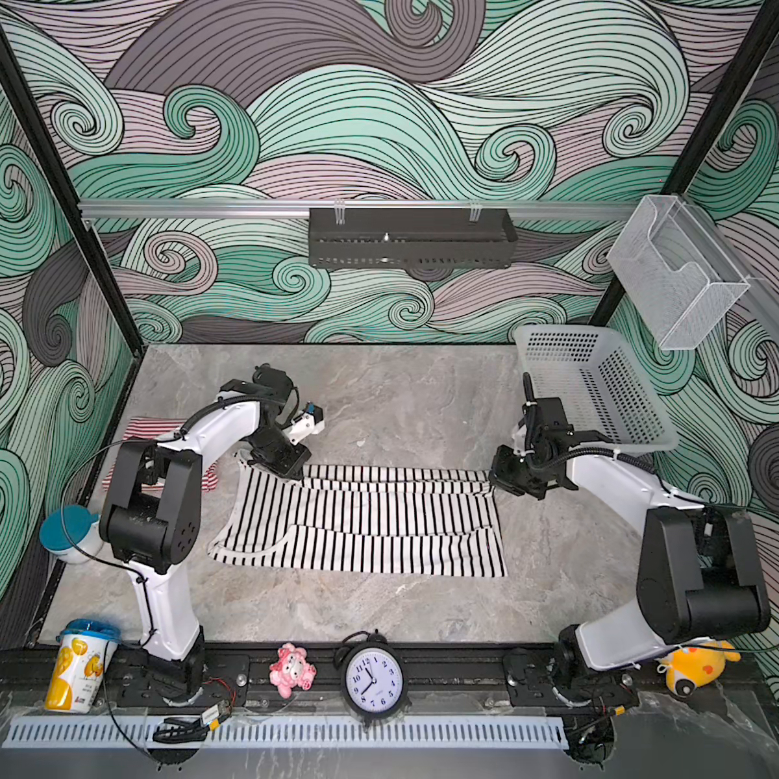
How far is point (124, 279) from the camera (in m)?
1.128
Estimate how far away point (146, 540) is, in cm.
50.6
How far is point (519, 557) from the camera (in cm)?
88.1
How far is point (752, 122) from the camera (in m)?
0.773
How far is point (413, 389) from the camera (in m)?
1.142
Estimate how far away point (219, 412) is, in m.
0.630
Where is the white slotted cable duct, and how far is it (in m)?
(544, 732), 0.709 m
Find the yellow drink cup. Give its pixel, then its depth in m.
(86, 646), 0.718 m
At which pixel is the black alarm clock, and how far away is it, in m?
(374, 678), 0.730 m
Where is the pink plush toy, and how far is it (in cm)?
(290, 670), 72.6 cm
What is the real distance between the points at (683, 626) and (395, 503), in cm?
54.7
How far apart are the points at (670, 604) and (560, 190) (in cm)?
80.0
